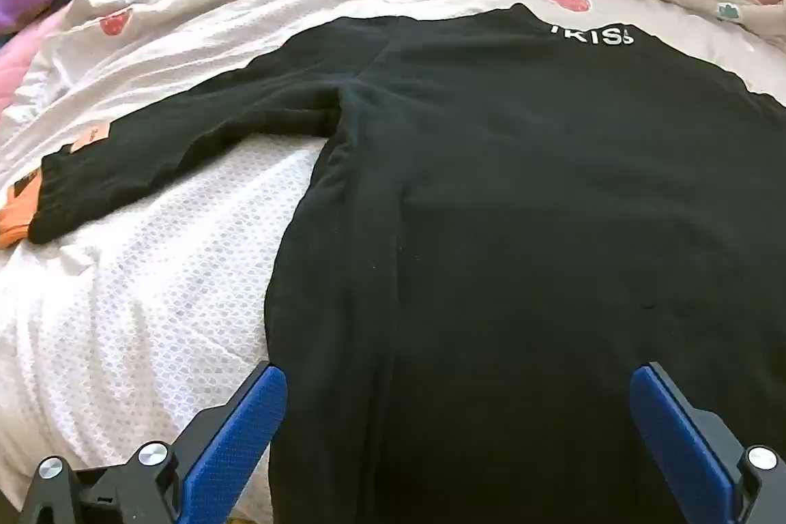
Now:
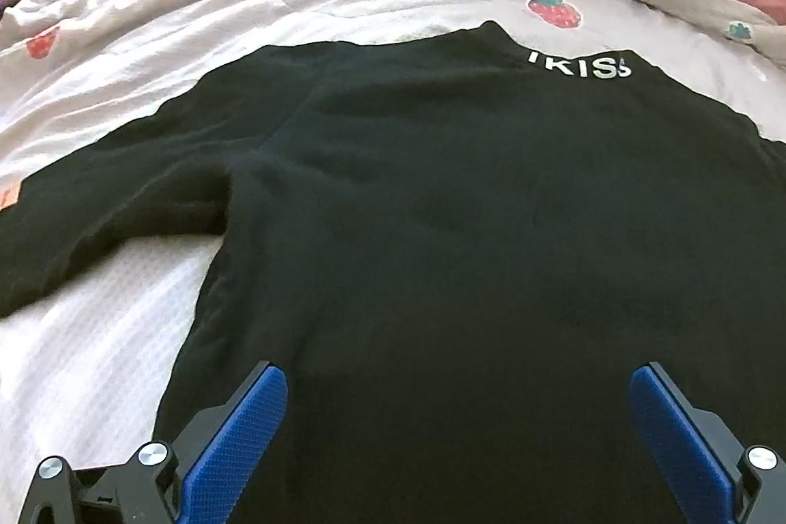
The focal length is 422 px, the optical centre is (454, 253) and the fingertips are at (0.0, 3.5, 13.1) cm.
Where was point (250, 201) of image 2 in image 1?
[355, 107]
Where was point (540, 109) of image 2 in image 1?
[563, 65]
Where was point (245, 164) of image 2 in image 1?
[346, 85]
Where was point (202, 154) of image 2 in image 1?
[306, 81]
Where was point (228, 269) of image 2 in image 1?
[336, 163]
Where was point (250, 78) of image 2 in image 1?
[333, 37]
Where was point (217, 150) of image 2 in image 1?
[319, 79]
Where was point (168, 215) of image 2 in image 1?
[281, 117]
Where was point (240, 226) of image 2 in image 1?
[351, 119]
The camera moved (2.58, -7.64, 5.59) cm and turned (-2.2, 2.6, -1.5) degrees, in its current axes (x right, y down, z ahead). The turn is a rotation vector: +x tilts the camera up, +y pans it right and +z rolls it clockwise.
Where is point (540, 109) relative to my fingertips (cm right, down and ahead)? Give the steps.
In image 1: (563, 65)
Lens distortion: too large to triangulate
Depth ≈ 26.6 cm
Right of the camera ≈ 5.7 cm
Down from the camera ≈ -9.6 cm
Offset = (right, down, depth) − fingertips = (5.7, -9.6, 26.6) − (0.0, 3.5, 13.1) = (5.7, -13.1, 13.5) cm
Between the fingers? no
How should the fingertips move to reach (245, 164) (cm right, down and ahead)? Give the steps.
In image 1: (346, 85)
Lens distortion: too large to triangulate
Depth ≈ 18.7 cm
Right of the camera ≈ -10.4 cm
Down from the camera ≈ -4.4 cm
Offset = (right, down, depth) − fingertips = (-10.4, -4.4, 18.7) − (0.0, 3.5, 13.1) = (-10.4, -7.9, 5.6) cm
Between the fingers? no
